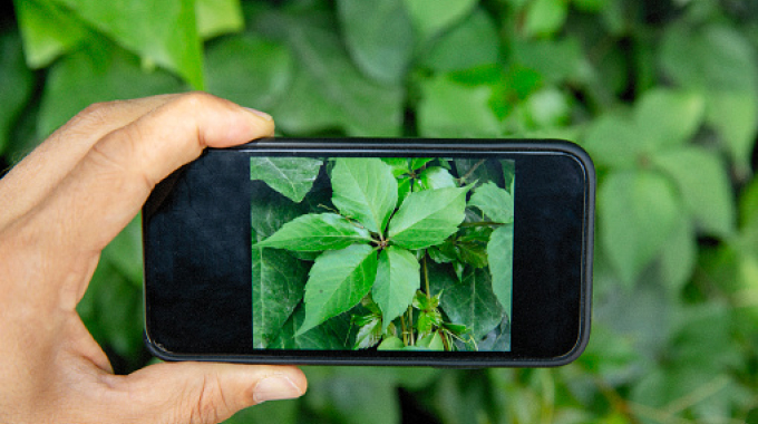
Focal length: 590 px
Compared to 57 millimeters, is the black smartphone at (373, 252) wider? Yes.
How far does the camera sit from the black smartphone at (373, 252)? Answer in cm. Approx. 18.5 centimeters.
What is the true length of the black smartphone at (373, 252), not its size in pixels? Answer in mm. Approx. 141 millimeters.
